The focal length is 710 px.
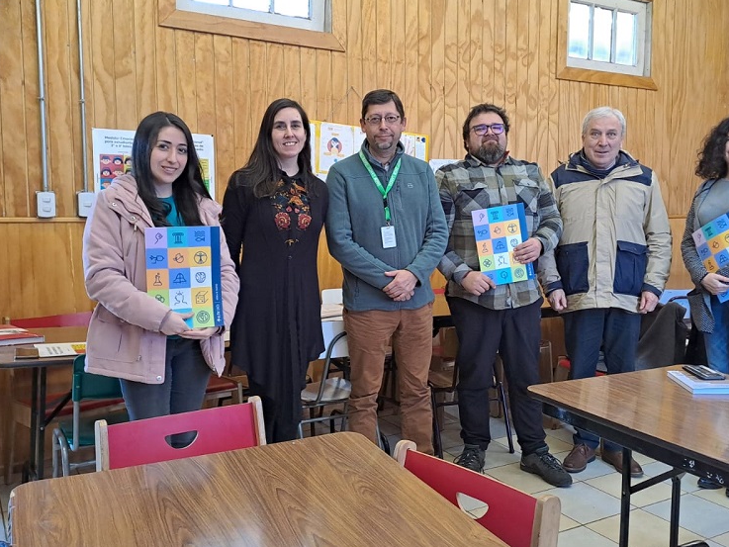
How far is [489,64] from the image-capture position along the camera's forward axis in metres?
4.71

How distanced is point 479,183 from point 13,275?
225 cm

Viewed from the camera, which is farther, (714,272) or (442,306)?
(442,306)

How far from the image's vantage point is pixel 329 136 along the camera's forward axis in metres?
4.20

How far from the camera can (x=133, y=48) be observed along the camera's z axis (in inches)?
144

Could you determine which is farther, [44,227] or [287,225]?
[44,227]

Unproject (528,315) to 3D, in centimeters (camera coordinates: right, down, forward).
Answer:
(74, 19, 316)

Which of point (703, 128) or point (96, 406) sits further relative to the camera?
point (703, 128)

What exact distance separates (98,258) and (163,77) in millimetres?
1835

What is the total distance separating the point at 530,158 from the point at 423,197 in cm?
222

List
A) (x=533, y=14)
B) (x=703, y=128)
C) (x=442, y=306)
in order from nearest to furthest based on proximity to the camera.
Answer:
(x=442, y=306) → (x=533, y=14) → (x=703, y=128)

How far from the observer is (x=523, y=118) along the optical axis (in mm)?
4868

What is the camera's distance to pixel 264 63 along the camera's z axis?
399cm

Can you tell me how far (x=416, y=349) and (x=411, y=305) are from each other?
0.21 m

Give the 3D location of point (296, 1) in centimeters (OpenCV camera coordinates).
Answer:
(-40, -161, 419)

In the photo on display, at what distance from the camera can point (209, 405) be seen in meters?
3.60

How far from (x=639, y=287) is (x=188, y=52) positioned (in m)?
2.59

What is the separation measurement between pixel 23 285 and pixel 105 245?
5.08 feet

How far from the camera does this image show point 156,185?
2.34 metres

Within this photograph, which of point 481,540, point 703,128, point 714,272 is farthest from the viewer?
point 703,128

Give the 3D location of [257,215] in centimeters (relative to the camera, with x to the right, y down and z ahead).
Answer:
(-39, -21, 259)

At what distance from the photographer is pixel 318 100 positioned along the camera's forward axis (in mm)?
4146

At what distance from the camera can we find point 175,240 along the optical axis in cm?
227
